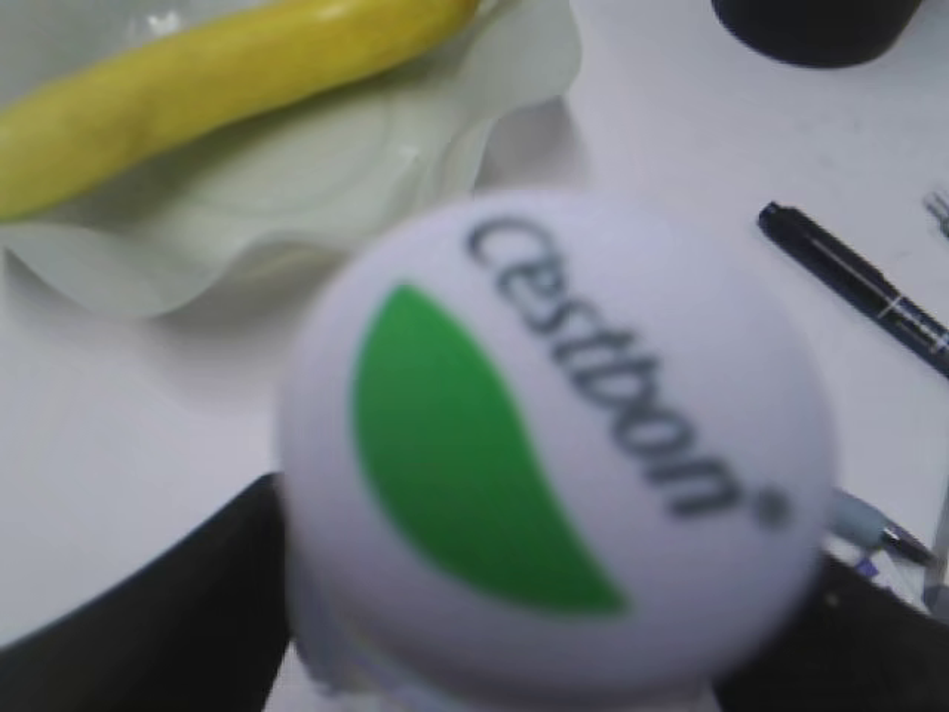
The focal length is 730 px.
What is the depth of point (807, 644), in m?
0.079
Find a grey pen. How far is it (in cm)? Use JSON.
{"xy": [862, 522], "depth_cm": 19.9}
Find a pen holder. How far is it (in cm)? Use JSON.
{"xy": [811, 33], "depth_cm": 27.2}
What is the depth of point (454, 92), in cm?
26.2
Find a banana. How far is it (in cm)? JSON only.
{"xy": [91, 125], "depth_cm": 21.2}
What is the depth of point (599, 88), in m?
0.278
